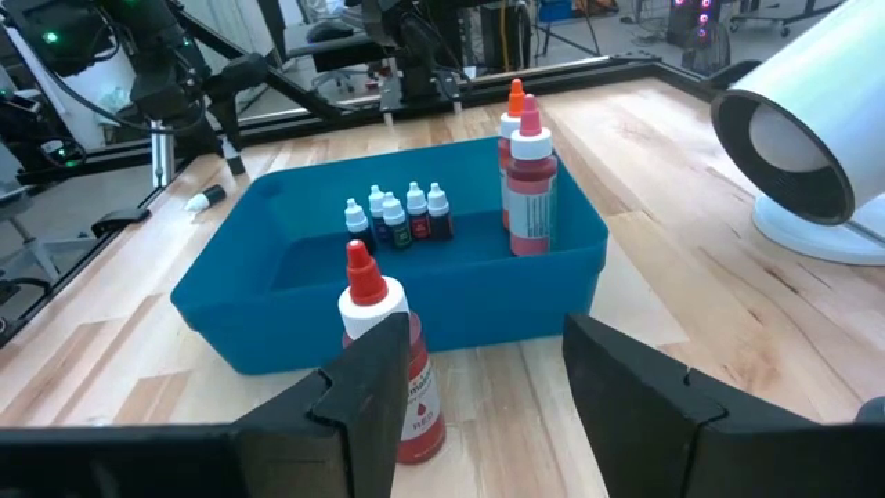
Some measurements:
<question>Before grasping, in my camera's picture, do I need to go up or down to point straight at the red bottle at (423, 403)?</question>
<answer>down</answer>
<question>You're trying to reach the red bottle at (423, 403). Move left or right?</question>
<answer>left</answer>
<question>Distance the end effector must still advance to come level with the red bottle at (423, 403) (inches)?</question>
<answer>2.8</answer>
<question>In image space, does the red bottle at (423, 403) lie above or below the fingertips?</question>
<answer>below</answer>
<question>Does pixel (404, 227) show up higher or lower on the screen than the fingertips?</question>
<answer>higher</answer>
